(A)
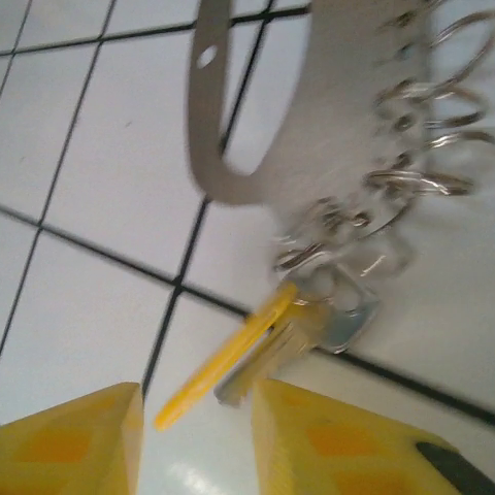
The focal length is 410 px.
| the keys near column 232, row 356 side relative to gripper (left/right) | Right. |
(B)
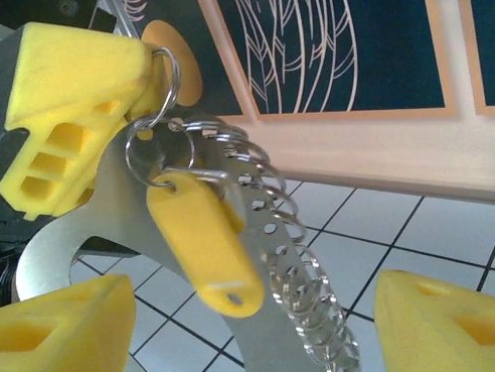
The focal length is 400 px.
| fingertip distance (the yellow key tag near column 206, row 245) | 1.6 centimeters. |
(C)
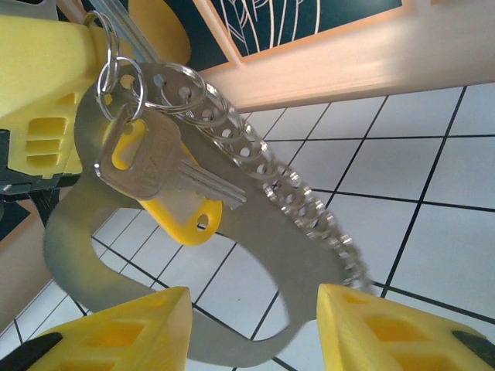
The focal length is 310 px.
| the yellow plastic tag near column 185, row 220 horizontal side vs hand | Left. |
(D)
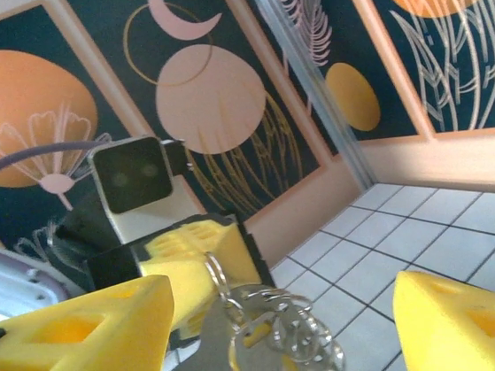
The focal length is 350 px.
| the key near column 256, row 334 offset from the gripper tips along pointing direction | 2.7 centimeters. |
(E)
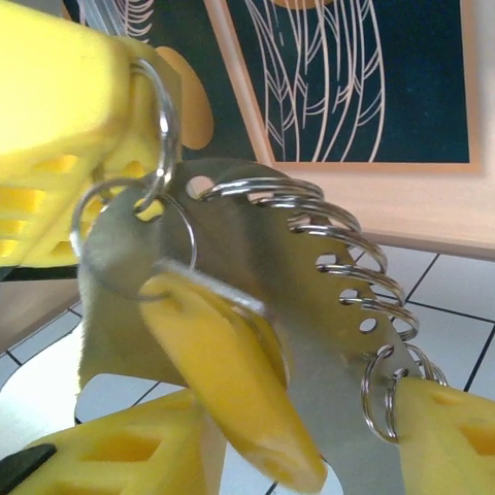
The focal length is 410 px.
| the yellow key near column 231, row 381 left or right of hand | Left. |
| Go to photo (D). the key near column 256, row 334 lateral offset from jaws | Left 1.0 centimeters. |
